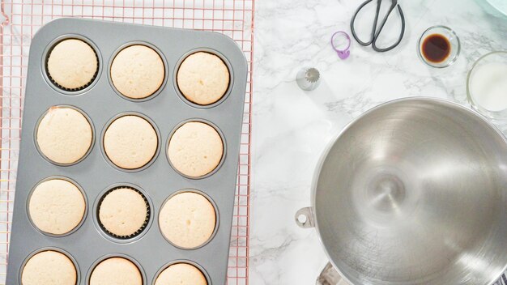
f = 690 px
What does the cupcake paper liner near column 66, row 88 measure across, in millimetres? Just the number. 63
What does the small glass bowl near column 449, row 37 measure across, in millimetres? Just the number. 55
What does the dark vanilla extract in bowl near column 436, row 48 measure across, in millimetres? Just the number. 39
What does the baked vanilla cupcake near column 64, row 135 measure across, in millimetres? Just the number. 68
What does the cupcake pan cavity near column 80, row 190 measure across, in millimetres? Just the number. 69
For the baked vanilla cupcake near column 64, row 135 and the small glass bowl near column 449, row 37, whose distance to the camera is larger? small glass bowl
